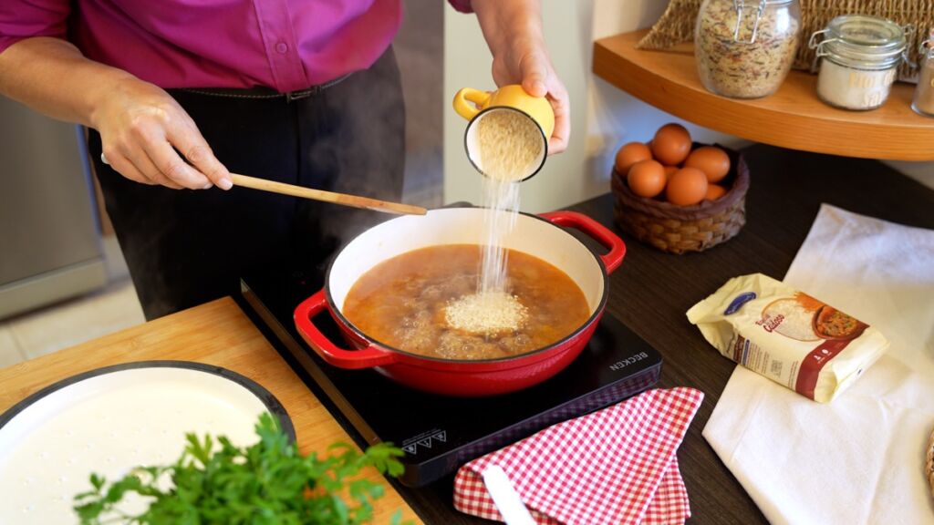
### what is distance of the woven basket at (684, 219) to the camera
168.4 centimeters

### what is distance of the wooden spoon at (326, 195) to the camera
140.9 centimeters

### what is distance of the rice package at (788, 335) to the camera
149.6 centimeters

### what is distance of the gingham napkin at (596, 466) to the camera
133.7 centimeters

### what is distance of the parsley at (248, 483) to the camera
104.3 centimeters

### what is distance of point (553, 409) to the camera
134.9 centimeters

